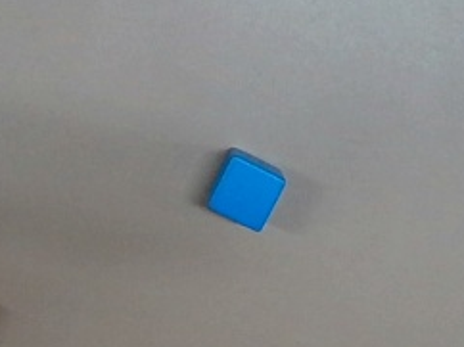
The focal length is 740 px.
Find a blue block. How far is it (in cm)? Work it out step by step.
Position in the image: (246, 190)
Endpoints: (218, 177), (275, 205)
Apparent size = √((275 - 218)² + (205 - 177)²) = 64 px
Real size ≈ 5.2 cm
Depth = focal length × real size / apparent size = 740 × 5.2 / 64 = 60.1 cm
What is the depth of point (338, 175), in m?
0.659
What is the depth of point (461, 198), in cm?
66.5
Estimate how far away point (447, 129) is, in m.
0.656
